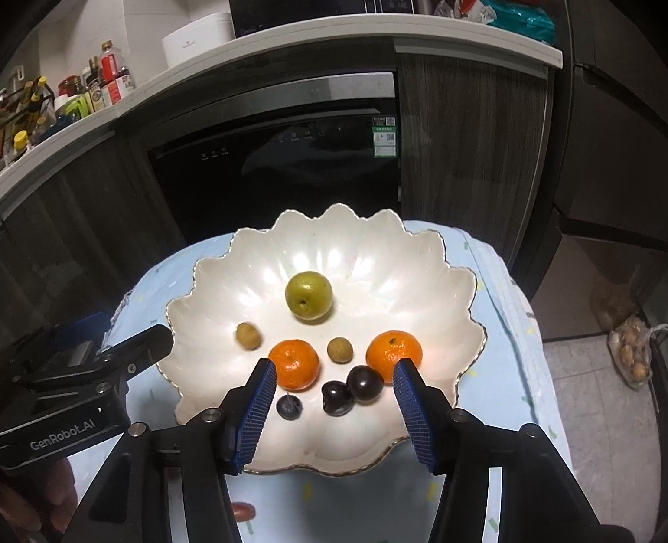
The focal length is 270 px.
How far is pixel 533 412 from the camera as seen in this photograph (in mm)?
161

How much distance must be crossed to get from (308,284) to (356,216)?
110 mm

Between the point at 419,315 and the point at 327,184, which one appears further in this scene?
the point at 327,184

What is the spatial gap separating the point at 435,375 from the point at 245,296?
0.220 metres

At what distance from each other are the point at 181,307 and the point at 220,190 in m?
0.425

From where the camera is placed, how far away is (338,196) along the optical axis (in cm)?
56.7

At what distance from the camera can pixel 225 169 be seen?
537 millimetres

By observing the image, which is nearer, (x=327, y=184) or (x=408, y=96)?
(x=408, y=96)

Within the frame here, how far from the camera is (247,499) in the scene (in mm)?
149

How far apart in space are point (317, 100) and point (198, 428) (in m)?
0.512

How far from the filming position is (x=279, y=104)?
430 mm

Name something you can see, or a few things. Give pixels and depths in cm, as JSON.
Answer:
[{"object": "small matte blue-black berry", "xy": [288, 407], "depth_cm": 19.7}, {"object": "smooth green apple", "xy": [309, 295], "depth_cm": 24.9}]

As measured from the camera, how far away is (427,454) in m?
0.065

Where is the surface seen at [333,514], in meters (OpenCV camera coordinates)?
(-0.001, 0.181, 0.138)

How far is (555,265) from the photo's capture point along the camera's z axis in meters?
0.453

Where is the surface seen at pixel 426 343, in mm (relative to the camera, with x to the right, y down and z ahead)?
(83, 63, 221)

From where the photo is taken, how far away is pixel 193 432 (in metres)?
0.061

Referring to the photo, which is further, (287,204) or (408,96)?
(287,204)
